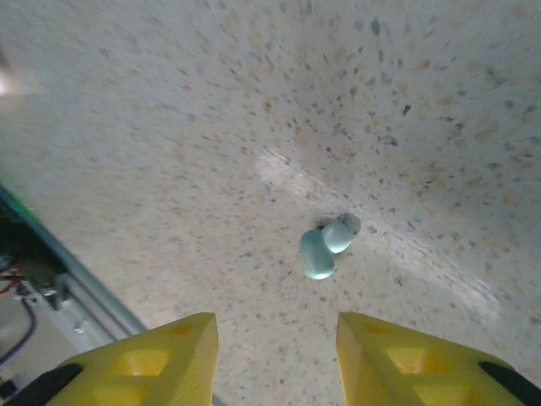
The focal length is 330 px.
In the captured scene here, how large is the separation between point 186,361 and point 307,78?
10.8 cm

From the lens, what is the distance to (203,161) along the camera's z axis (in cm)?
17.4

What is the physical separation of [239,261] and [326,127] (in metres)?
0.090

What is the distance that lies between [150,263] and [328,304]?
0.135 metres

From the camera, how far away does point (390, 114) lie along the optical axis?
11.7 cm

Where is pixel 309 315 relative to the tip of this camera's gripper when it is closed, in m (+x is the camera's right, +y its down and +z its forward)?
(0.018, 0.021, 0.076)

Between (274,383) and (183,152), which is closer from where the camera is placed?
(183,152)

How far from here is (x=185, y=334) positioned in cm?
7.6

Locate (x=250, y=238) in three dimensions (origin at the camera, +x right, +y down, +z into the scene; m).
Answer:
(-0.011, 0.017, 0.174)

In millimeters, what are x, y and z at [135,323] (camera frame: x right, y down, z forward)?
(-115, 99, 278)

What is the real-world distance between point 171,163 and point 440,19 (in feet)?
0.472

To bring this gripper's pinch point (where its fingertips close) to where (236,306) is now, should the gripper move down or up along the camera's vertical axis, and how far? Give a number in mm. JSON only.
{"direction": "down", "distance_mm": 26}

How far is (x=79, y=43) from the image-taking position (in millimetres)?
198

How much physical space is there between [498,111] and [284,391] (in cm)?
18.3

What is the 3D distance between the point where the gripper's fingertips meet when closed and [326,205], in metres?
0.065

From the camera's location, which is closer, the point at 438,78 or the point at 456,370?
the point at 456,370

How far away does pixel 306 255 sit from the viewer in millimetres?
145

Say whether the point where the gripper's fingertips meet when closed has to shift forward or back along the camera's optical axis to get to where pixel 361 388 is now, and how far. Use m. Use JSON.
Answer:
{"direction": "back", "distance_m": 0.023}

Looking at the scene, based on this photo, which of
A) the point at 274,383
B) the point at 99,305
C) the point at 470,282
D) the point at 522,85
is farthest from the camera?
the point at 99,305

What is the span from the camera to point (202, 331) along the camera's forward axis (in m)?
0.078

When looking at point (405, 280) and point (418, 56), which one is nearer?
point (418, 56)

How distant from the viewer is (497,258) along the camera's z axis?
113 millimetres

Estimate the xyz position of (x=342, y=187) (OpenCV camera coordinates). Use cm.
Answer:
(2.9, -0.8, 13.6)

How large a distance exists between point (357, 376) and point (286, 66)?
112 mm

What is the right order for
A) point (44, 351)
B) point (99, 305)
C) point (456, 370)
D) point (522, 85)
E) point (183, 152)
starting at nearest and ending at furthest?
point (456, 370) < point (522, 85) < point (183, 152) < point (99, 305) < point (44, 351)

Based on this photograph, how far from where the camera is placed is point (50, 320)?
0.395 meters

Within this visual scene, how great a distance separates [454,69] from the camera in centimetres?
10.3
